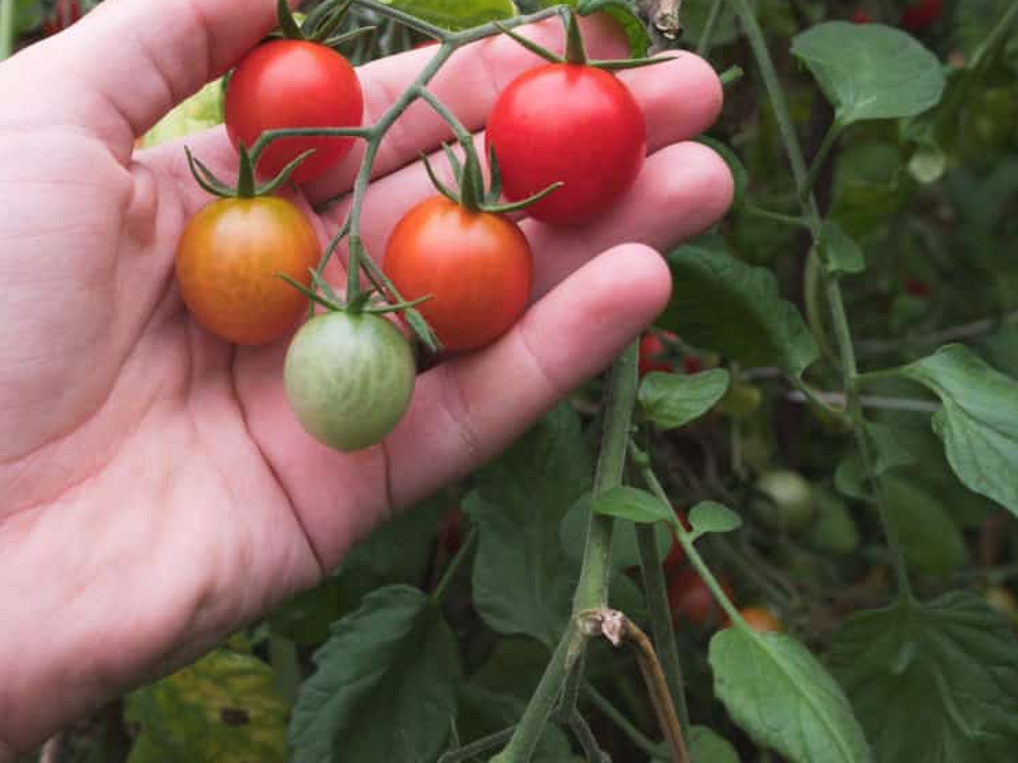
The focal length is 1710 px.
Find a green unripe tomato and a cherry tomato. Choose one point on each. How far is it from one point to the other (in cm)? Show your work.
Green unripe tomato: at (349, 377), depth ≈ 33.1 cm
Cherry tomato: at (566, 140), depth ≈ 34.8 cm
Gap in the image plane ≈ 6.5 cm
Depth gap = 34.8 - 33.1 = 1.7 cm
Straight-line distance = √(gap in the image plane² + depth gap²) = √(6.5² + 1.7²) = 6.7 cm
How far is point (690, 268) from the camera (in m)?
0.378
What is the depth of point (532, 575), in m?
0.370
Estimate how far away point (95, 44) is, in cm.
38.2
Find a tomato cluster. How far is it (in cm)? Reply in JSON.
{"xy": [426, 245], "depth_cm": 35.2}
